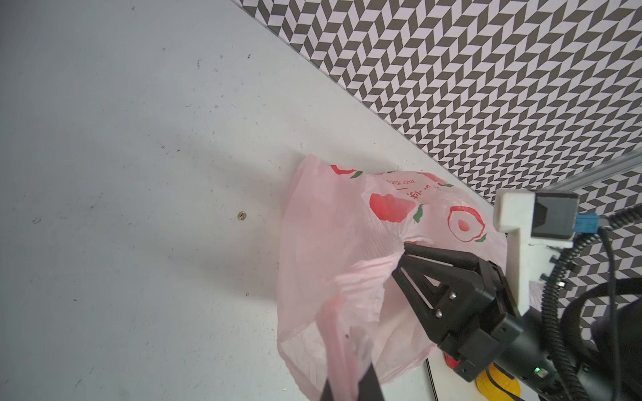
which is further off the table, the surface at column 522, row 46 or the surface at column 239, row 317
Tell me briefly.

The surface at column 522, row 46 is higher.

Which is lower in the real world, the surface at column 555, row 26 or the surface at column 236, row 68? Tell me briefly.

The surface at column 236, row 68 is lower.

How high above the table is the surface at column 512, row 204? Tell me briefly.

It's 23.8 centimeters up.

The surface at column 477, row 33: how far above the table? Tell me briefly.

Its height is 22.6 centimeters.

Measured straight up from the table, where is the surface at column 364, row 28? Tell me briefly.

It's 10.3 centimeters up.

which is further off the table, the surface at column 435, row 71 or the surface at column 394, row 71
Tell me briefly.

The surface at column 435, row 71 is higher.

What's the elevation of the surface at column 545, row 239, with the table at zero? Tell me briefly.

It's 24.6 centimeters up.

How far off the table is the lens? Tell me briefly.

The camera is at 29.3 centimeters.

